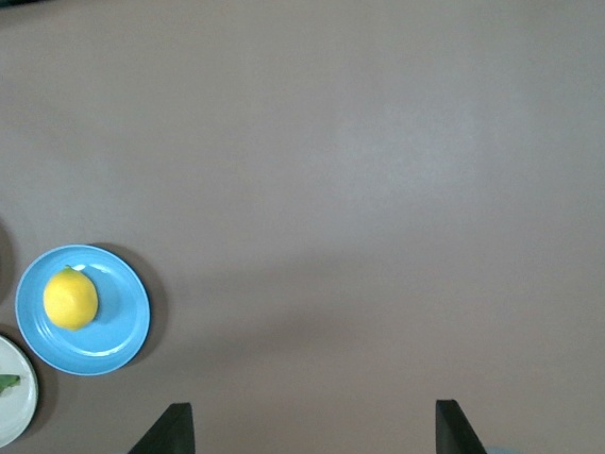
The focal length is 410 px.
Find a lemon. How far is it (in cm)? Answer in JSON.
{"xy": [70, 299], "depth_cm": 56.6}
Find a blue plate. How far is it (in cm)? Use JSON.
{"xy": [118, 320], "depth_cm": 61.8}
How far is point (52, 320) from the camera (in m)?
0.576
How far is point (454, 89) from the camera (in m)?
0.580
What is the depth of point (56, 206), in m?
0.609
